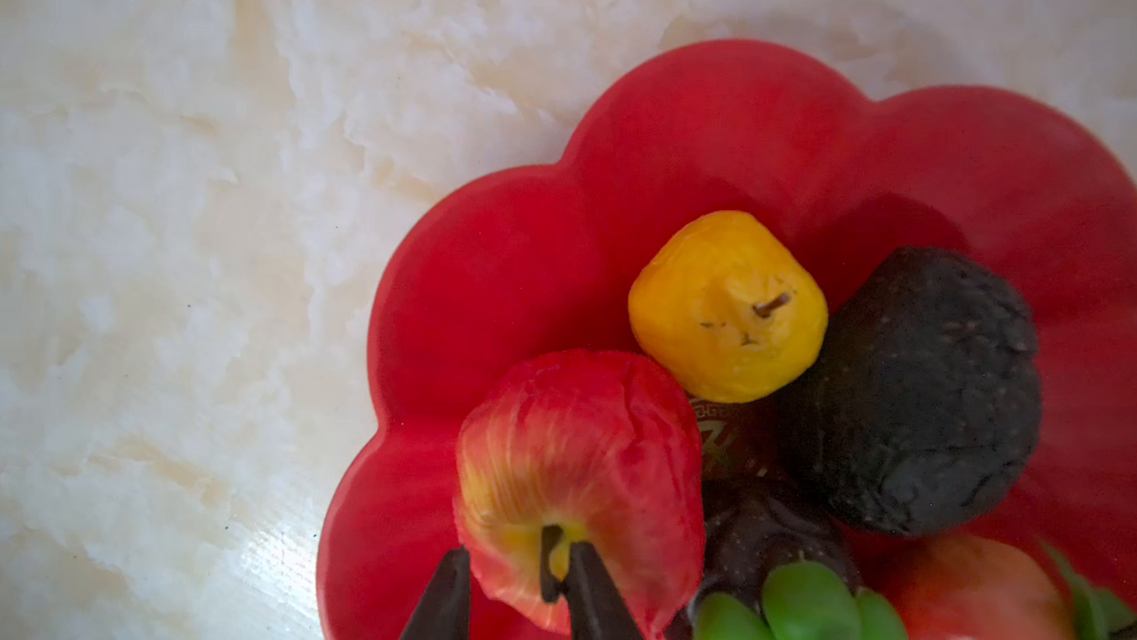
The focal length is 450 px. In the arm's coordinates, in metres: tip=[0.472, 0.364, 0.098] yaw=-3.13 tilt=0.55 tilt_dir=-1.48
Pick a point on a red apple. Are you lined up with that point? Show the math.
Red apple: at (581, 459)
Where the gripper would land: (523, 555)
Gap right in the picture: about 0.013 m
Gap up in the picture: about 0.021 m
Picture right, in the arm's axes = (cos(yaw), sin(yaw)) = (cos(-3.13), sin(-3.13)) = (-1.000, -0.012)
Picture up, in the arm's axes = (-sin(yaw), cos(yaw)) = (0.012, -1.000)
Move = gap right * picture right + gap up * picture up = 0.013 * (-1.000, -0.012) + 0.021 * (0.012, -1.000) = (-0.013, -0.021) m
Target = tip + move = (0.472, 0.364) + (-0.013, -0.021) = (0.459, 0.343) m
Distance to move = sqrt((-0.013)^2 + (-0.021)^2) = 0.025 m
Lined up (within 0.02 m)? 0.025 >= 0.02, so no
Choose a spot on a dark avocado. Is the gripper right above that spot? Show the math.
Dark avocado: at (912, 391)
Where the gripper would land: (523, 555)
Gap right in the picture: about 0.100 m
Gap up in the picture: about 0.035 m
Picture right, in the arm's axes = (cos(yaw), sin(yaw)) = (cos(-3.13), sin(-3.13)) = (-1.000, -0.012)
Picture up, in the arm's axes = (-sin(yaw), cos(yaw)) = (0.012, -1.000)
Move = gap right * picture right + gap up * picture up = 0.100 * (-1.000, -0.012) + 0.035 * (0.012, -1.000) = (-0.100, -0.036) m
Target = tip + move = (0.472, 0.364) + (-0.100, -0.036) = (0.372, 0.328) m
Distance to move = sqrt((-0.100)^2 + (-0.036)^2) = 0.106 m
Lined up (within 0.02 m)? 0.106 >= 0.02, so no
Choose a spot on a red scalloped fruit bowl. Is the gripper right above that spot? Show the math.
Red scalloped fruit bowl: at (725, 107)
Where the gripper would land: (523, 555)
Gap right in the picture: about 0.057 m
Gap up in the picture: about 0.109 m
Picture right, in the arm's axes = (cos(yaw), sin(yaw)) = (cos(-3.13), sin(-3.13)) = (-1.000, -0.012)
Picture up, in the arm's axes = (-sin(yaw), cos(yaw)) = (0.012, -1.000)
Move = gap right * picture right + gap up * picture up = 0.057 * (-1.000, -0.012) + 0.109 * (0.012, -1.000) = (-0.056, -0.110) m
Target = tip + move = (0.472, 0.364) + (-0.056, -0.110) = (0.416, 0.254) m
Distance to move = sqrt((-0.056)^2 + (-0.110)^2) = 0.123 m
Lined up (within 0.02 m)? 0.123 >= 0.02, so no
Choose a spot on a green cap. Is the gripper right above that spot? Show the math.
Green cap: at (795, 632)
Where the gripper would land: (523, 555)
Gap right in the picture: about 0.065 m
Gap up in the picture: about -0.019 m
Picture right, in the arm's axes = (cos(yaw), sin(yaw)) = (cos(-3.13), sin(-3.13)) = (-1.000, -0.012)
Picture up, in the arm's axes = (-sin(yaw), cos(yaw)) = (0.012, -1.000)
Move = gap right * picture right + gap up * picture up = 0.065 * (-1.000, -0.012) + (-0.019) * (0.012, -1.000) = (-0.065, 0.018) m
Target = tip + move = (0.472, 0.364) + (-0.065, 0.018) = (0.407, 0.382) m
Distance to move = sqrt((-0.065)^2 + 0.018^2) = 0.067 m
Lined up (within 0.02 m)? 0.067 >= 0.02, so no
